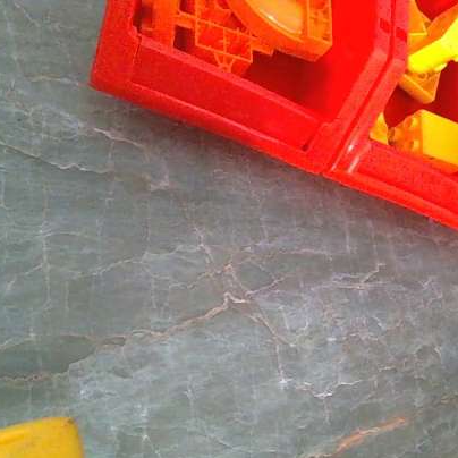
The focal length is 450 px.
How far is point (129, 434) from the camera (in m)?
0.20
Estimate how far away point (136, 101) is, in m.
0.20
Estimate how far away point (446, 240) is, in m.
0.32
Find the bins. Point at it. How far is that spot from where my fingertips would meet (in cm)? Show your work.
Where the fingertips would meet: pixel (296, 438), depth ≈ 9.4 cm
Bins: pixel (215, 102), depth ≈ 20.8 cm
Ahead = object depth − fingertip depth = 20.8 − 9.4 = 11.4 cm
Right of the fingertips ≈ -3.6 cm
Down from the fingertips ≈ -11.4 cm
Total distance = √(ahead² + right² + down²) = √(11.4² + (-3.6)² + (-11.4)²) = 16.5 cm
